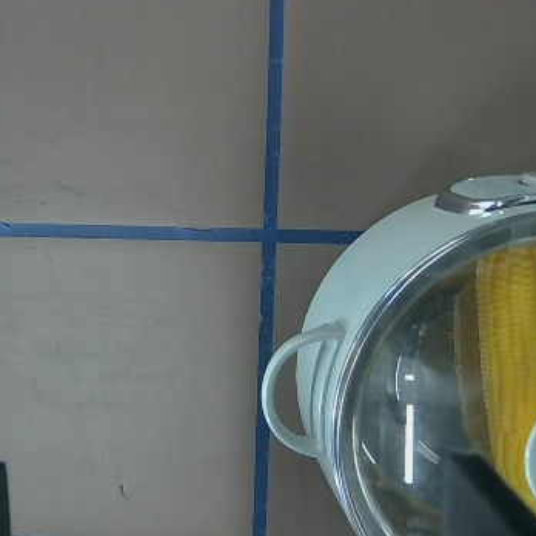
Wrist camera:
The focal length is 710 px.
Query: Camera view: the pot at pixel x=345, y=294 left or right of the gripper?
Result: right
